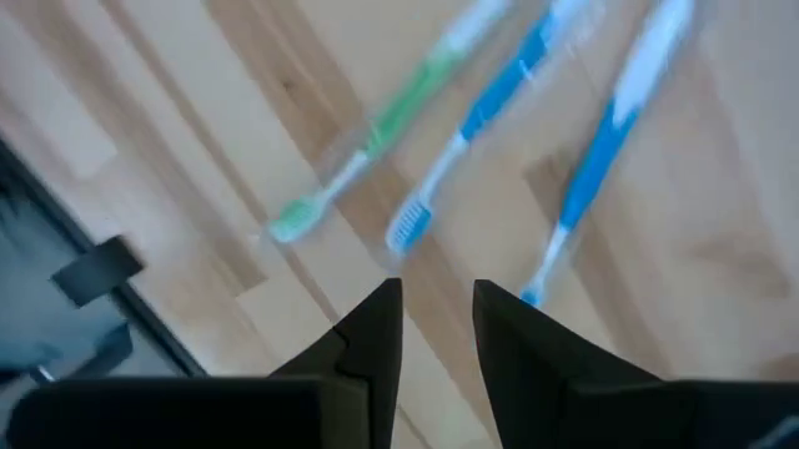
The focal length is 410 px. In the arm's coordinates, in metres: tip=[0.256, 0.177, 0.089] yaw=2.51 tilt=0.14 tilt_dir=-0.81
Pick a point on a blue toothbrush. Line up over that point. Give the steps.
Blue toothbrush: at (412, 220)
Going straight down, the gripper lands at: (449, 198)
Gap right in the picture ≈ -0.017 m
Gap up in the picture ≈ -0.009 m
Picture right, in the arm's axes = (cos(yaw), sin(yaw)) = (cos(2.51), sin(2.51)) = (-0.807, 0.590)
Picture up, in the arm's axes = (-sin(yaw), cos(yaw)) = (-0.590, -0.807)
Move = gap right × picture right + gap up × picture up = -0.017 × (-0.807, 0.590) + (-0.009) × (-0.590, -0.807) = (0.019, -0.003) m
Target = tip + move = (0.256, 0.177) + (0.019, -0.003) = (0.275, 0.174) m
Distance to move = √(0.019² + (-0.003)²) = 0.019 m
Lined up to begin with (within 0.02 m)? 0.019 < 0.02, so yes
